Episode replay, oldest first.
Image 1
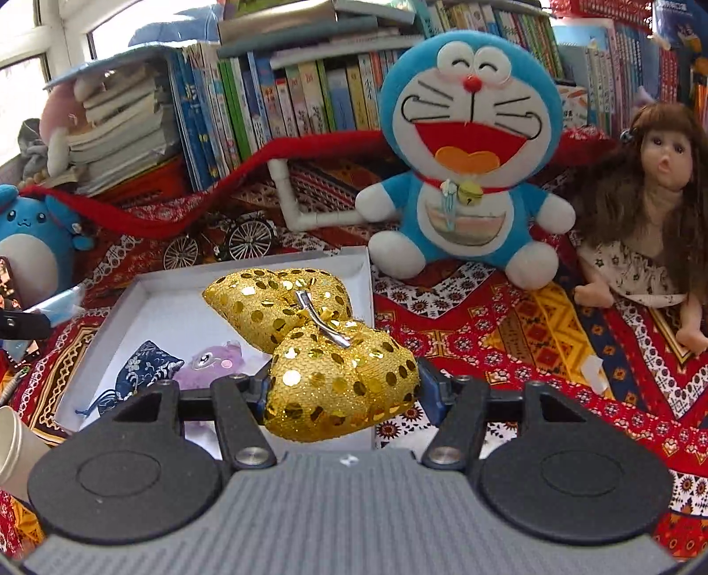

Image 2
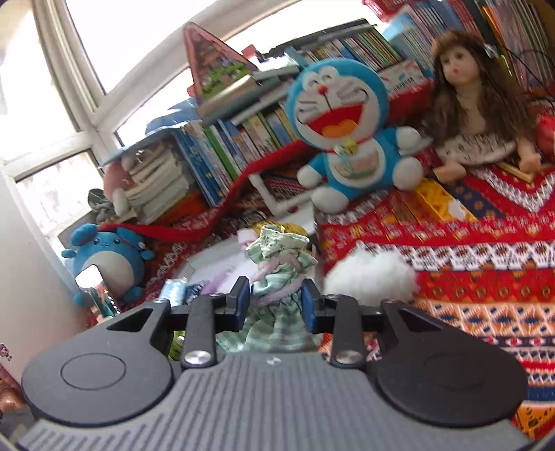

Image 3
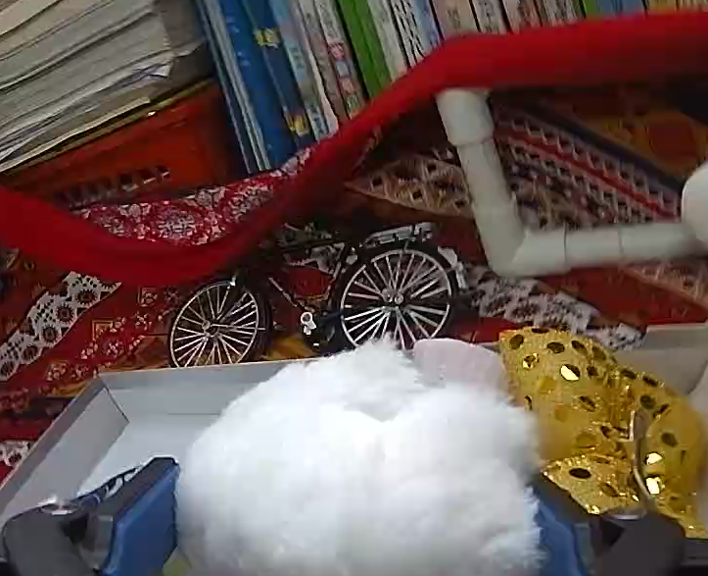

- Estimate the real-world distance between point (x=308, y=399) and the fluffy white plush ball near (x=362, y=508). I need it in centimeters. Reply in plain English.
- About 2.7cm, straight-line.
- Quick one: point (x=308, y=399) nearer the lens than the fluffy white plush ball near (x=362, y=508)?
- No
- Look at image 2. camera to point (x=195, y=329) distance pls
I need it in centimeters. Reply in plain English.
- Around 7.0cm.
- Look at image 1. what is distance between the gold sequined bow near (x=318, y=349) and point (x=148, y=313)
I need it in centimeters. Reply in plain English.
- They're about 33.2cm apart.
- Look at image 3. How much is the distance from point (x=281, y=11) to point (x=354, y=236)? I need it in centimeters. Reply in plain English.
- I get 13.4cm.
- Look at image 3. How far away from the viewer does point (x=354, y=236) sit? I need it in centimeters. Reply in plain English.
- About 41.6cm.
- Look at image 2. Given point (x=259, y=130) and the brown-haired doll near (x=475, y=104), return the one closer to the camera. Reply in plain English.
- It's the brown-haired doll near (x=475, y=104).
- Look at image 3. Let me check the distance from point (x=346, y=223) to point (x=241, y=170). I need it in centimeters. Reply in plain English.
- Around 7.6cm.
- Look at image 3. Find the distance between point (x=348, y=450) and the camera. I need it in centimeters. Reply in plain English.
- I'd say 11.8cm.
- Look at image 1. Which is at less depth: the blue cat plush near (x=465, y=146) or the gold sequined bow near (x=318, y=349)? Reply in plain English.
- The gold sequined bow is closer.
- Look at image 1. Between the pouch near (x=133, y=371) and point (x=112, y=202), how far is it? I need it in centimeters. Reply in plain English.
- Around 31.0cm, point to point.
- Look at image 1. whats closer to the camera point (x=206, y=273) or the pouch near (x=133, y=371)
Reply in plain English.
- The pouch near (x=133, y=371), it seems.
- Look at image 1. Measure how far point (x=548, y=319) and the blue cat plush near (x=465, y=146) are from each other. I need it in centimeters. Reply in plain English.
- Around 17.3cm.
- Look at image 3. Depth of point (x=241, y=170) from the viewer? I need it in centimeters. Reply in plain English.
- Depth: 44.2cm.
